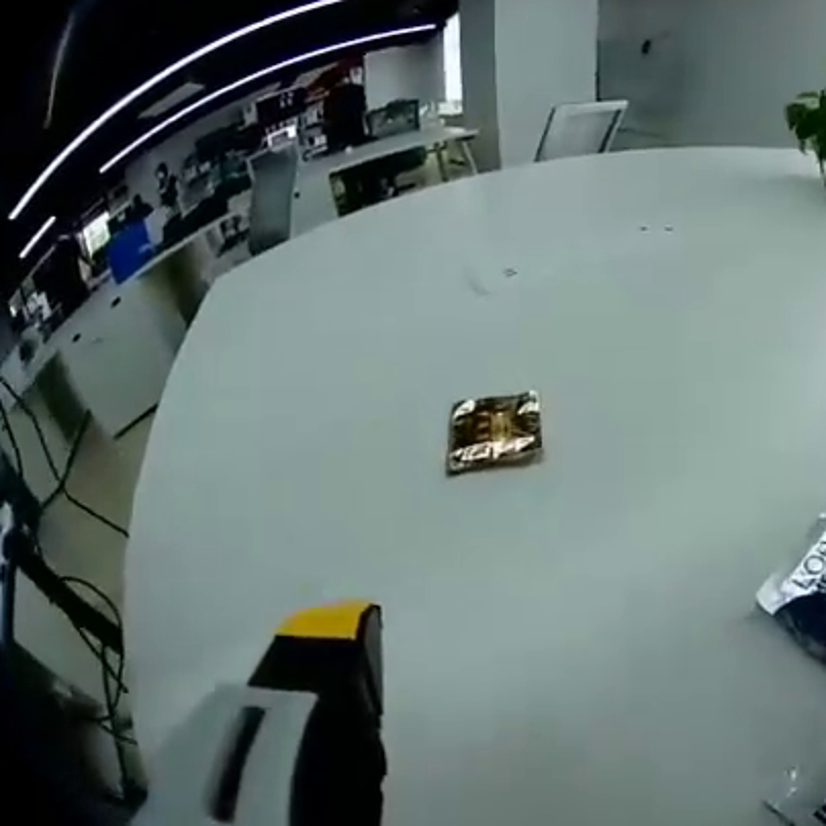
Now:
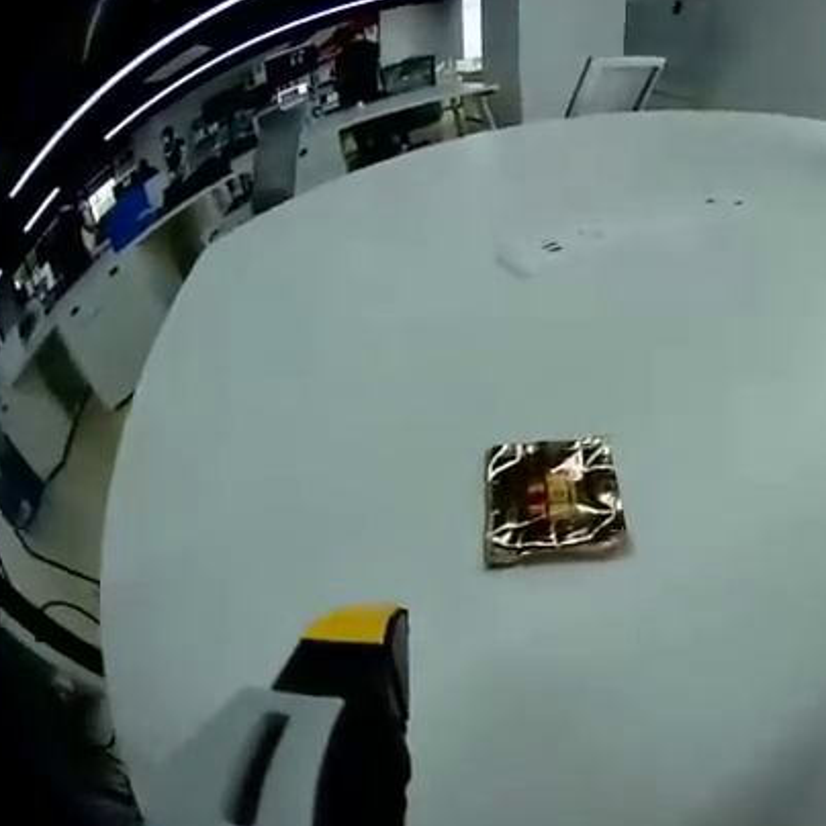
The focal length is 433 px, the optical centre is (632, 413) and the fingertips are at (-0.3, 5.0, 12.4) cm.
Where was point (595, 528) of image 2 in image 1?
[523, 444]
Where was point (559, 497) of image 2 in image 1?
[498, 429]
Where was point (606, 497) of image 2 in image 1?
[531, 427]
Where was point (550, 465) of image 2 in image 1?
[495, 411]
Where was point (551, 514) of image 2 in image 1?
[492, 439]
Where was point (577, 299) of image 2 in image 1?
[527, 308]
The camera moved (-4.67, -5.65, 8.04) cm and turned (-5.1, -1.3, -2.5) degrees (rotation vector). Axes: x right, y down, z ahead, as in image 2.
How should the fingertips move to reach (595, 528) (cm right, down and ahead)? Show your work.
Match in image 1: (523, 444)
Lens distortion: small
Corrected for the turn = (523, 444) rotated by (5.1, 1.3, 2.5) degrees = (533, 401)
Parallax in y = 401 - 528 = -127 px
Pixels from centre = 401 - 413 = -12 px
Depth = (focal length × move down - pixels from centre × move ahead) / parallax = (433 × (-5.65) - (-12) × 8.04) / (-127) = (-2446.45 - (-96.48)) / (-127) = -2349.97 / (-127) = 18.5 cm
Right of the camera = (x - centre x) × depth / focal length = (595 - 632) × 18.5 / 433 = -1.6 cm
Down from the camera = (y - centre y) × depth / focal length = (528 - 413) × 18.5 / 433 = 4.9 cm
Offset = (right, down, depth) - fingertips = (-1.6, 4.9, 18.5) - (-0.3, 5.0, 12.4) = (-1.3, -0.1, 6.1) cm
Between the fingers? no
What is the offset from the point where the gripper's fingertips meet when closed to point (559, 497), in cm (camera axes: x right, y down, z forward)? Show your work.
Match in image 1: (498, 429)
Lens distortion: small
Corrected for the turn = (498, 429) rotated by (5.1, 1.3, 2.5) degrees = (509, 385)
Parallax in y = 385 - 497 = -112 px
Pixels from centre = 385 - 413 = -28 px
Depth = (focal length × move down - pixels from centre × move ahead) / parallax = (433 × (-5.65) - (-28) × 8.04) / (-112) = (-2446.45 - (-225.12)) / (-112) = -2221.33 / (-112) = 19.8 cm
Right of the camera = (x - centre x) × depth / focal length = (559 - 632) × 19.8 / 433 = -3.3 cm
Down from the camera = (y - centre y) × depth / focal length = (497 - 413) × 19.8 / 433 = 3.8 cm
Offset = (right, down, depth) - fingertips = (-3.3, 3.8, 19.8) - (-0.3, 5.0, 12.4) = (-3.0, -1.2, 7.4) cm
Between the fingers? no
